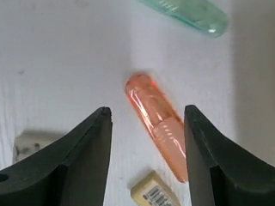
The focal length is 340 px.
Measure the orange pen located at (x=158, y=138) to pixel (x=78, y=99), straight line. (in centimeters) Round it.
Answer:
roughly 6 centimeters
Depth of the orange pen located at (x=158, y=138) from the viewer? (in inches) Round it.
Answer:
roughly 10 inches
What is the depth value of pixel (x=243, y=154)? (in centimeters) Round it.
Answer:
roughly 9 centimeters
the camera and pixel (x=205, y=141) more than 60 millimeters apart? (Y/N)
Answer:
Y
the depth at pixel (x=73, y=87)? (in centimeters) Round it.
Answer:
roughly 24 centimeters
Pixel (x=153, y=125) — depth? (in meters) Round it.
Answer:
roughly 0.25 meters
